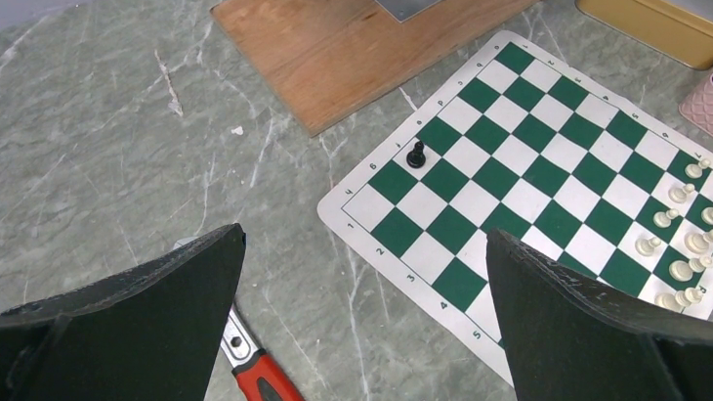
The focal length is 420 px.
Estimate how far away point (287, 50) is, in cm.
48.0
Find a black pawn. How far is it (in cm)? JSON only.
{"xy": [417, 155], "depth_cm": 41.8}
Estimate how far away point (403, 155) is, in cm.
43.6
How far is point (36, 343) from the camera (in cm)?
6.0
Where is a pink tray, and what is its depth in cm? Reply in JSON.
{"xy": [711, 109], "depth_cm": 44.1}
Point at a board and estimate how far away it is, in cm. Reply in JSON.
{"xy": [556, 164], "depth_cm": 43.7}
